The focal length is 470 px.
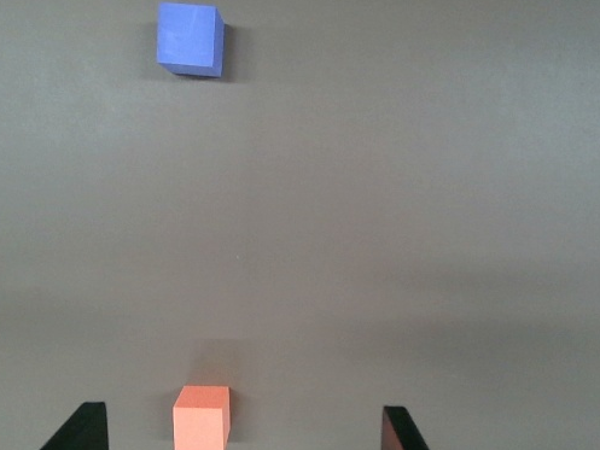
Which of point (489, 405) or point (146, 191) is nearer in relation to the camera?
point (146, 191)

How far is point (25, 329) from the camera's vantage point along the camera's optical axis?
22.95 inches

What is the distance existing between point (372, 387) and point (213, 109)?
405 mm

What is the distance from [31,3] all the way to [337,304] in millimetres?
507

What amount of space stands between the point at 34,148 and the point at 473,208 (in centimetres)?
53.8

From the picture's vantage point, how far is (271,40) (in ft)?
1.788

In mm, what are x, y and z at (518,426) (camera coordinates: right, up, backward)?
(290, -268, -617)

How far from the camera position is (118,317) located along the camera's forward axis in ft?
1.916

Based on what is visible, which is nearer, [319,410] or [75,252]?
[75,252]

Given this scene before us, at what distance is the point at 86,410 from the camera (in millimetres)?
143

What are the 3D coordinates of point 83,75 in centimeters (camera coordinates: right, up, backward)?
(-25.5, 17.6, -54.4)

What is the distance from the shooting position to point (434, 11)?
21.49 inches

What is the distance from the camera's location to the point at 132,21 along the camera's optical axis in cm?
53.8

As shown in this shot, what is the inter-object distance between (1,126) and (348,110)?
0.416m

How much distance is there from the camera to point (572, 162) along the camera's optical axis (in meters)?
0.573

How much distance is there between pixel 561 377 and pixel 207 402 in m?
0.458

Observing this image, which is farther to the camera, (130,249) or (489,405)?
(489,405)

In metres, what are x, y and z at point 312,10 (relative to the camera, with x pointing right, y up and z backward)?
(0.013, 0.245, -0.542)

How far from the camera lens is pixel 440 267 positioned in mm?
586

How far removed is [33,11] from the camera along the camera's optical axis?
53.3 cm

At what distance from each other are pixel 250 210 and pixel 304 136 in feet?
0.359
